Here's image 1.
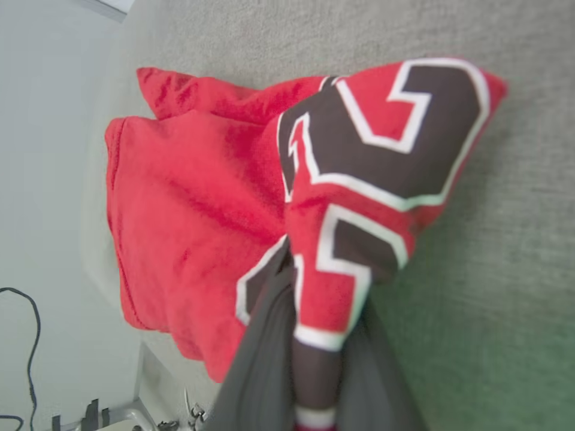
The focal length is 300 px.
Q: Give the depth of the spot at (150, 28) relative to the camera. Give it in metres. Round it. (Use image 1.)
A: Looks like 0.32 meters.
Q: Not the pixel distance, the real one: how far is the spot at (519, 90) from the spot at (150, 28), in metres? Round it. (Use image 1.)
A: roughly 0.36 meters
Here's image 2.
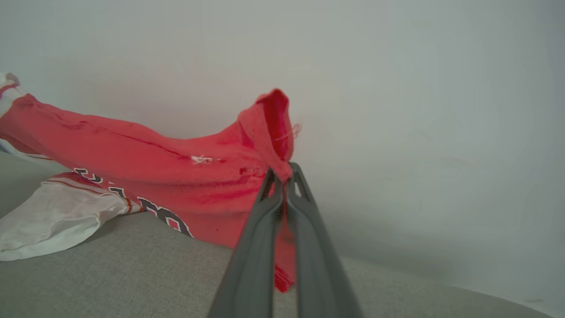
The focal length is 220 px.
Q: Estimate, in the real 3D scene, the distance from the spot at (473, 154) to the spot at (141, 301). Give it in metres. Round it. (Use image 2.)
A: Best guess: 0.39 meters.
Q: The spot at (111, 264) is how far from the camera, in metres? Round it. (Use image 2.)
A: Estimated at 0.22 meters.
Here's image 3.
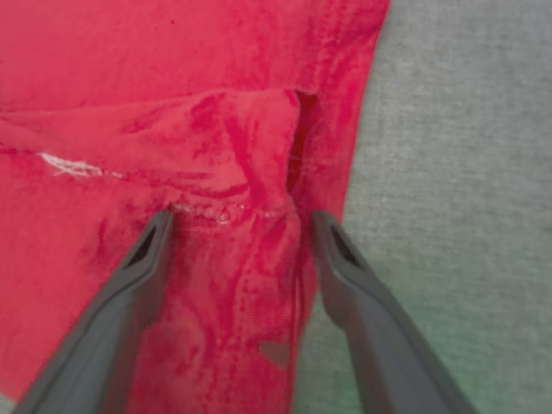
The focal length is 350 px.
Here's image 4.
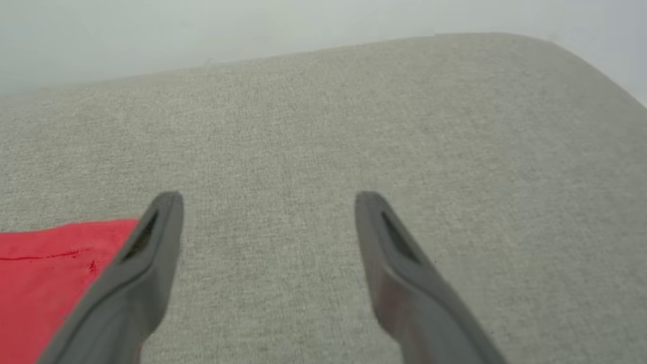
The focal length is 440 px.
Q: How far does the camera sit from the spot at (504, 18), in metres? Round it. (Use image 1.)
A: Somewhere near 0.08 meters.
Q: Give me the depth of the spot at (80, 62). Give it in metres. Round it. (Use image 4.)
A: 0.51 meters, roughly.
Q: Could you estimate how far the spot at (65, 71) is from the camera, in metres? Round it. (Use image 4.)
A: Around 0.51 meters.
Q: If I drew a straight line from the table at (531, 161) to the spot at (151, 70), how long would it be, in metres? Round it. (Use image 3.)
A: I'd say 0.12 meters.
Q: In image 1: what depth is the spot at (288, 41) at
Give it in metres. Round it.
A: Estimated at 0.15 meters.
